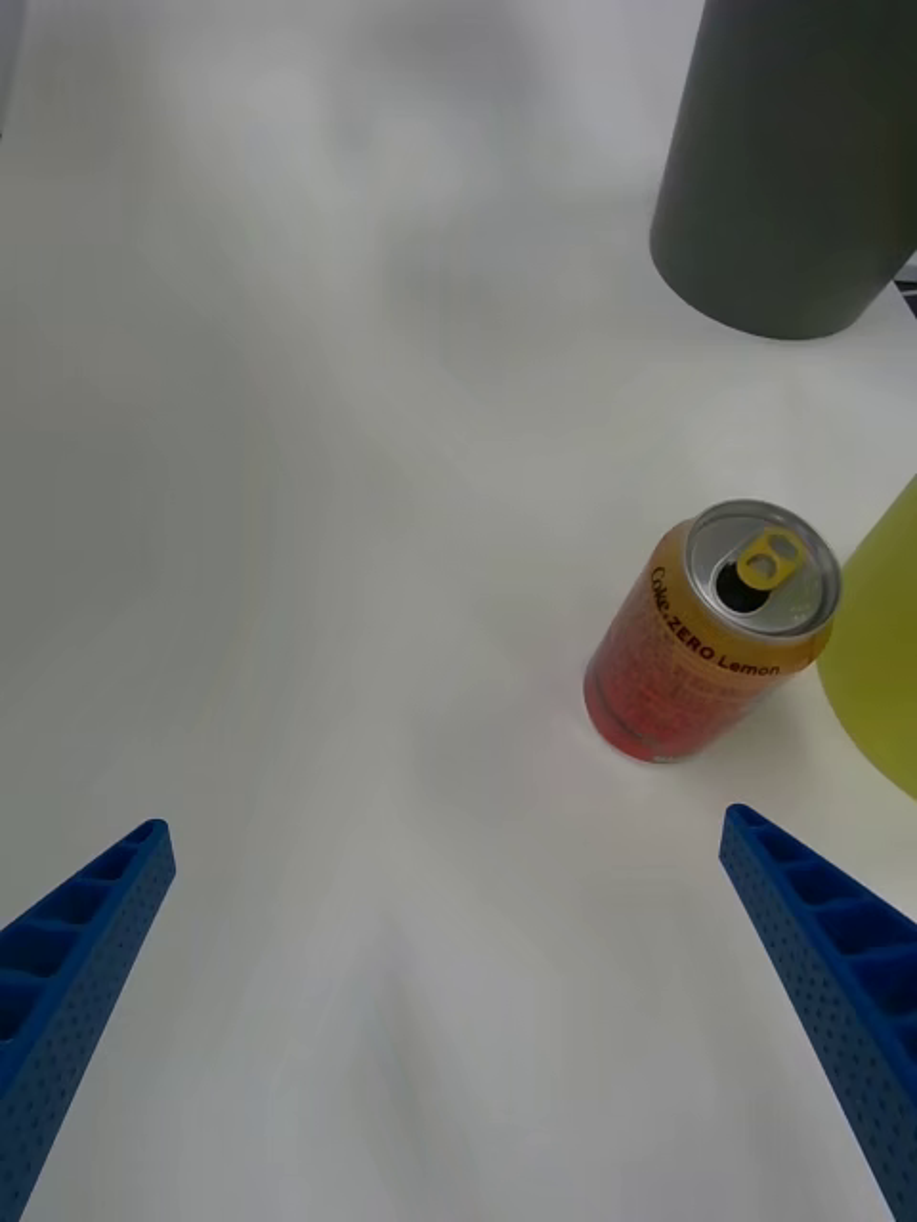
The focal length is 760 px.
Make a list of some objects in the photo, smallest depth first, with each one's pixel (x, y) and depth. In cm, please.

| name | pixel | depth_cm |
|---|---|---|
| red soda can | [738, 598] | 24.4 |
| dark gray cylinder | [788, 199] | 41.0 |

